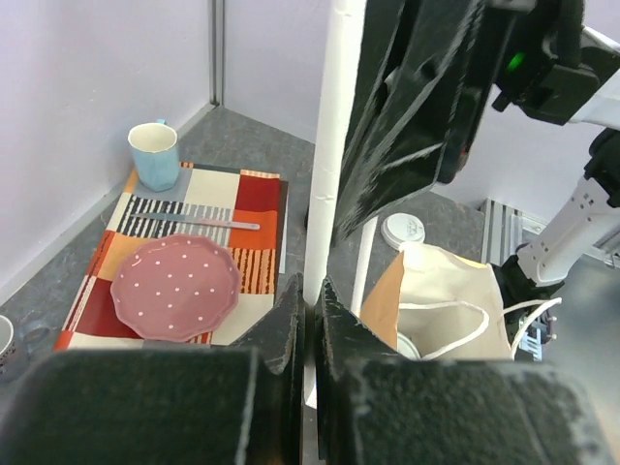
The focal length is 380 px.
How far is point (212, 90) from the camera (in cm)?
95.7
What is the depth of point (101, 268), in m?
0.609
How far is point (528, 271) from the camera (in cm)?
59.9
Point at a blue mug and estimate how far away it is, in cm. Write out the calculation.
Location: (151, 139)
Endpoints: (148, 123), (166, 189)
Size in pixels = sqrt((166 - 148)**2 + (189 - 123)**2) = 68 px
Actual size ~ 12.6 cm
Distance = focal length * actual size / size in pixels = 380 * 12.6 / 68 = 70.4 cm
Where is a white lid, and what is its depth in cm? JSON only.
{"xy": [401, 228], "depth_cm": 78.0}
